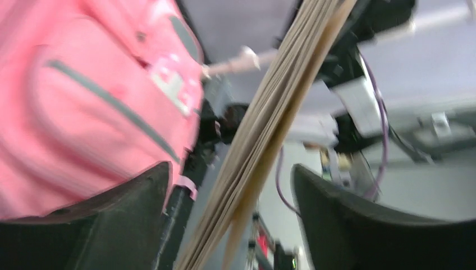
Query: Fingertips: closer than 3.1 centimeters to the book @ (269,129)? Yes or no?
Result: No.
